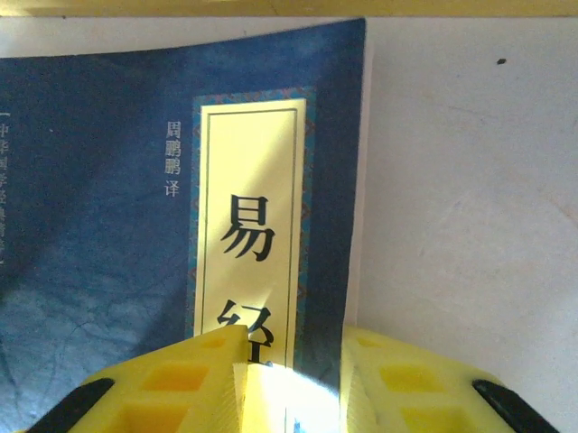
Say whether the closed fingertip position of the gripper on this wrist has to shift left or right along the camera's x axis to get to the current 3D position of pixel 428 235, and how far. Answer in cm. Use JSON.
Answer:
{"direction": "right", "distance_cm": 3.3}

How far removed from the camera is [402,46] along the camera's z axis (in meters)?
0.087

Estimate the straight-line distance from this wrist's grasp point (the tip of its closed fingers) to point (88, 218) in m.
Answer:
0.066

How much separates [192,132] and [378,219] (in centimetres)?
5.2

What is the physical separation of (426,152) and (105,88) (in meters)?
0.088

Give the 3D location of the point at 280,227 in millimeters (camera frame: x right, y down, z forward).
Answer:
(-2, 3, 87)

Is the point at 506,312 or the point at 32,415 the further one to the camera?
the point at 32,415

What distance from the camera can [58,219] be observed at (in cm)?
10.2

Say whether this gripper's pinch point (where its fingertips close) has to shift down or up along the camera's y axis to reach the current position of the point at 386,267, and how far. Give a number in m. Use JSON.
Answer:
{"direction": "up", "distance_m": 0.021}

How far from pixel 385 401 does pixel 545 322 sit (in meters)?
0.050

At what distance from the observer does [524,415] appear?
0.054 metres

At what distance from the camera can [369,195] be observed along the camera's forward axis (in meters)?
0.088

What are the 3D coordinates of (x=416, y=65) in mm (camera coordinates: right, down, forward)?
(32, -37, 86)

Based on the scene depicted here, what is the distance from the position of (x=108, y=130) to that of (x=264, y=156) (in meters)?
0.046

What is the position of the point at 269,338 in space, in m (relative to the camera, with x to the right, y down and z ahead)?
(-0.004, 0.031, 0.088)

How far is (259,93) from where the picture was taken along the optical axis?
0.086m

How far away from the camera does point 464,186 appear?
0.084 metres

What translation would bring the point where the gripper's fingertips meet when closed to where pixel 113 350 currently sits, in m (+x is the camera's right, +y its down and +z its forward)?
(-0.050, 0.004, 0.006)

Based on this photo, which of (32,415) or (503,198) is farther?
(32,415)

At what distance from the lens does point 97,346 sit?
0.101 metres

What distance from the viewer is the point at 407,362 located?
0.232 ft

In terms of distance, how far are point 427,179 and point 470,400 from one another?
4.9 centimetres

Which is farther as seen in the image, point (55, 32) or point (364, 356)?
point (55, 32)

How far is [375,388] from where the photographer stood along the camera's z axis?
6.1 cm
